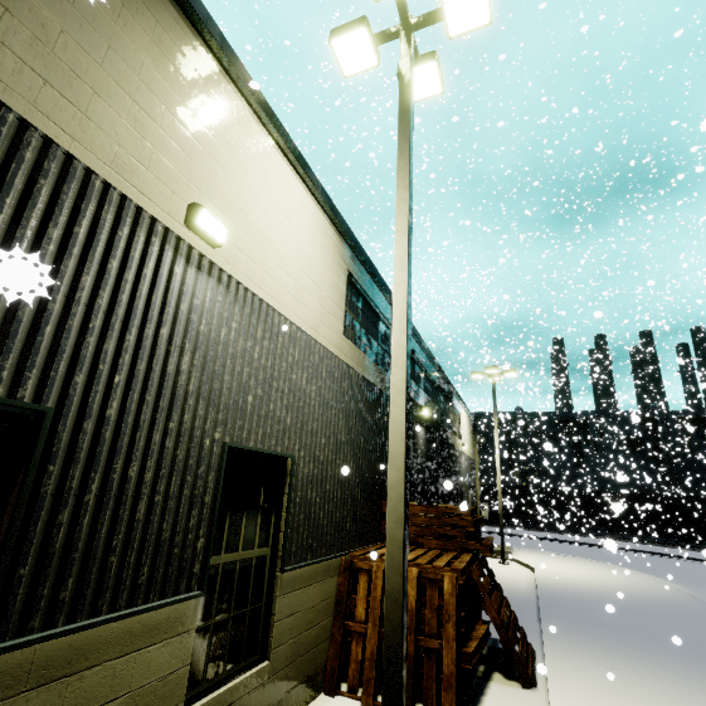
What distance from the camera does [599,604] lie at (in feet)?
40.1

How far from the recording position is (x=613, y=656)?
8077 millimetres

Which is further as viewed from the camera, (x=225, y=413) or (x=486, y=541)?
(x=486, y=541)

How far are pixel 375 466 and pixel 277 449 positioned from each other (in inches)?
162

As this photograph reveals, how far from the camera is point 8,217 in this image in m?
2.70

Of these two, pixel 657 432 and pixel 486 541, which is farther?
pixel 657 432

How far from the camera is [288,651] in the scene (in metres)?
5.46

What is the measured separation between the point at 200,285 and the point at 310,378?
2.66 metres

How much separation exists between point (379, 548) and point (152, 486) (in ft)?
19.4

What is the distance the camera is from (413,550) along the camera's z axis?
8527mm

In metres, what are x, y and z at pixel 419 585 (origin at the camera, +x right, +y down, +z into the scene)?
(1.07, 3.79, 6.62)

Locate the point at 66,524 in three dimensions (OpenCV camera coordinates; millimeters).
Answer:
(-2123, 1260, 2913)

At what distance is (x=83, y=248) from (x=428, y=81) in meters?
6.51

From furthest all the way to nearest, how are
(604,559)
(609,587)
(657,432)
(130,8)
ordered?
(657,432) > (604,559) > (609,587) > (130,8)

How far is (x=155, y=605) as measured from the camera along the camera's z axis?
3511 mm

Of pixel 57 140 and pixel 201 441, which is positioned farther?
pixel 201 441

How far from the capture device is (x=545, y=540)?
35.5m

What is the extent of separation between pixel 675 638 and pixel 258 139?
37.3ft

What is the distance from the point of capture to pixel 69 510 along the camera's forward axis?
2945mm

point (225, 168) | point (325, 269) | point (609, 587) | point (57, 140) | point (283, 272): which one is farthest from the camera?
point (609, 587)

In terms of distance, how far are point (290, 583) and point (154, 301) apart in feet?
13.9

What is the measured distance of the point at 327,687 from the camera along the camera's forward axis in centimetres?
618

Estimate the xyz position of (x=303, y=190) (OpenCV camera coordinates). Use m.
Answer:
(-0.85, -2.77, 6.83)
